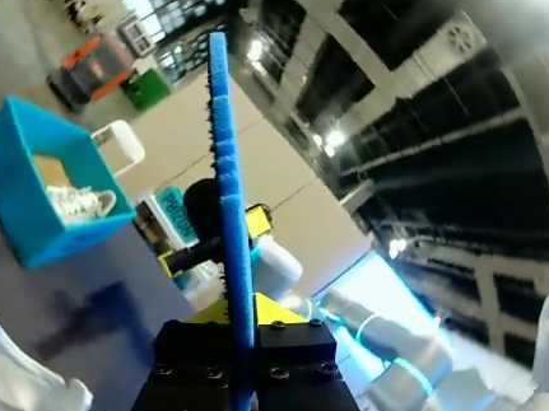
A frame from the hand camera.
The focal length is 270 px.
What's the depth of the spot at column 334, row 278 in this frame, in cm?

That's 220.5 centimetres.

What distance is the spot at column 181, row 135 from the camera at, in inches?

The camera is 96.3 inches from the spot at column 181, row 135.

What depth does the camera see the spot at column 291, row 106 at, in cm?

750.6 centimetres or so.

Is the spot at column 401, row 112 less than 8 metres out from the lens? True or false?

True.

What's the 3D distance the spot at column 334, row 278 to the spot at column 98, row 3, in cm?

794.0 centimetres

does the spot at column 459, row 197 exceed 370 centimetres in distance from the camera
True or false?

True.

